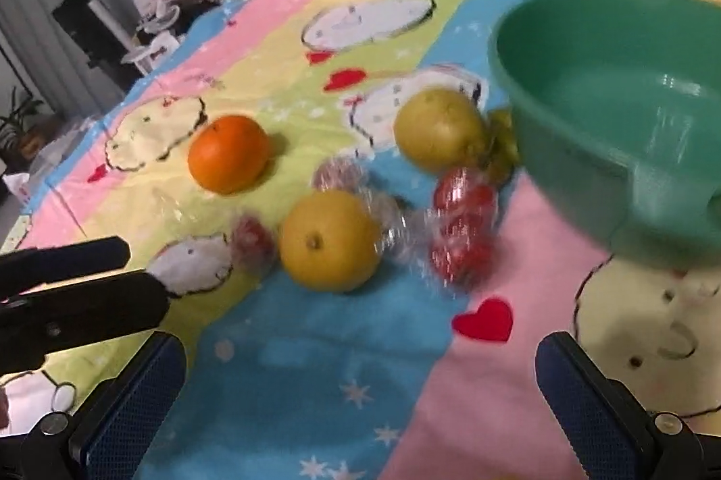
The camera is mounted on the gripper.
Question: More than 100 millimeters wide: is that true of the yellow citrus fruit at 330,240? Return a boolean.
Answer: false

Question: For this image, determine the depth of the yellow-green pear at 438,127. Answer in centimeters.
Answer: 21.8 centimeters

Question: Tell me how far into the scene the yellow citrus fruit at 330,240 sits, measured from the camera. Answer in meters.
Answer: 0.186 meters

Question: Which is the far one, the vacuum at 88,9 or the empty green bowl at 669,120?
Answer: the vacuum

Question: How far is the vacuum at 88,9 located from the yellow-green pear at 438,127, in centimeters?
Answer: 142.9 centimeters

